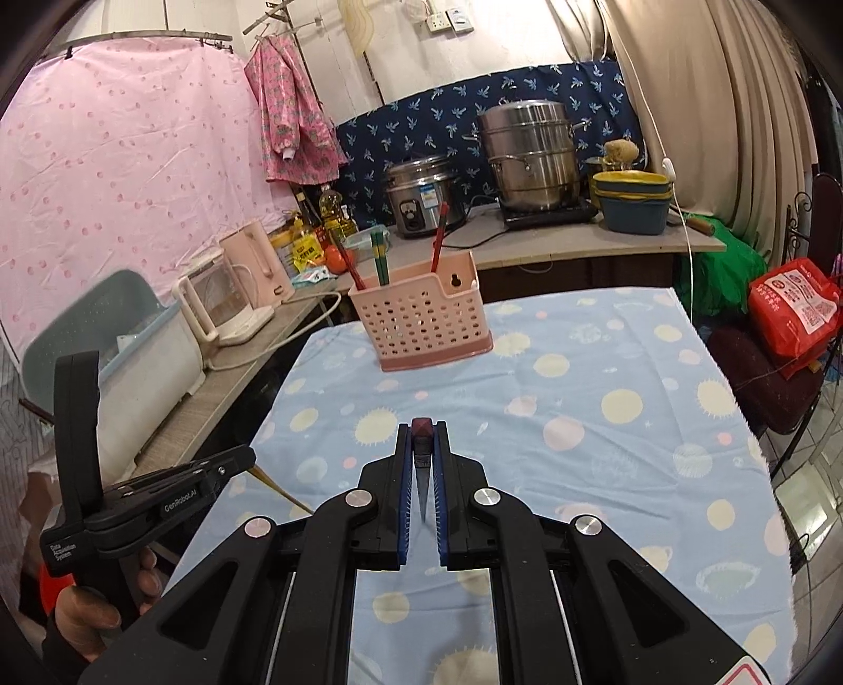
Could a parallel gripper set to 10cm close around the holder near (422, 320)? no
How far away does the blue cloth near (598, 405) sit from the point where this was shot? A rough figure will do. about 34cm
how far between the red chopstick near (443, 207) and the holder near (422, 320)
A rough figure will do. about 17cm
